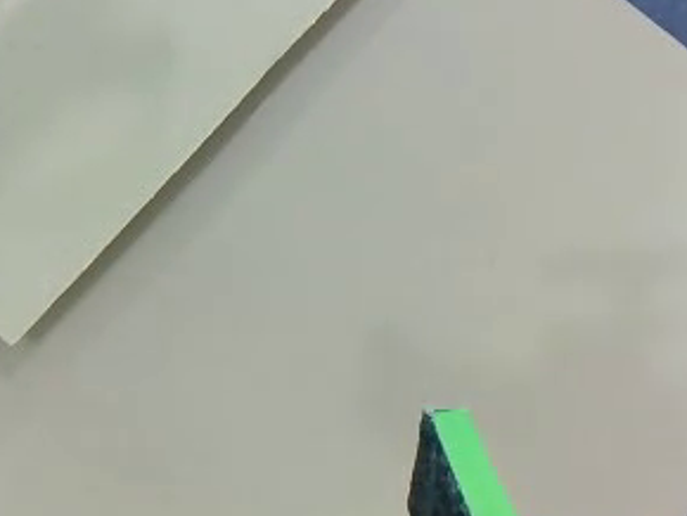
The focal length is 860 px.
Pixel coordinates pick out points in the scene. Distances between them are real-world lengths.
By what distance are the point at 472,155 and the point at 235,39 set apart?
15.3 centimetres

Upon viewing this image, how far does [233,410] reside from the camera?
434mm

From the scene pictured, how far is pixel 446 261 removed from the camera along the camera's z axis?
474 mm

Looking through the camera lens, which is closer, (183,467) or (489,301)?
(183,467)

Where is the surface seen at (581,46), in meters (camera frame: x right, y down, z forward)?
(0.154, -0.133, 0.522)

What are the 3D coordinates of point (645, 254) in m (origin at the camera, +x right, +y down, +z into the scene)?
(0.184, -0.001, 0.501)

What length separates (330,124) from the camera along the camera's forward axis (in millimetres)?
476

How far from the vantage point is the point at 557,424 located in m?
0.468

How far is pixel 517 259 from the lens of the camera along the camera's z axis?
1.582 feet

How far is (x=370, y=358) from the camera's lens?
454mm

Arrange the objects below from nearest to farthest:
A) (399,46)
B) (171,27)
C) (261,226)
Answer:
1. (171,27)
2. (261,226)
3. (399,46)

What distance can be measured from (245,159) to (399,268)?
0.338 feet

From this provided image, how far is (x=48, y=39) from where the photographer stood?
371 mm

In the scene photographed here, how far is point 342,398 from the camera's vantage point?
0.447 m

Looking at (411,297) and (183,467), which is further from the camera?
(411,297)

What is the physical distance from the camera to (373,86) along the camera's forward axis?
0.486m

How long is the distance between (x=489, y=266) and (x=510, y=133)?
82mm

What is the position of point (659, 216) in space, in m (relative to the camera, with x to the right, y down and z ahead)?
(0.197, -0.024, 0.508)

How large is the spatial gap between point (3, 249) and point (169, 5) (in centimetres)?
14.5

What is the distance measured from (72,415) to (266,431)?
0.330 feet

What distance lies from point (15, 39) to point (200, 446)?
0.222 metres

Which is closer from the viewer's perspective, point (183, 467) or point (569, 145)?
point (183, 467)

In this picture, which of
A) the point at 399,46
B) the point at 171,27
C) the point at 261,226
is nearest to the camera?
the point at 171,27
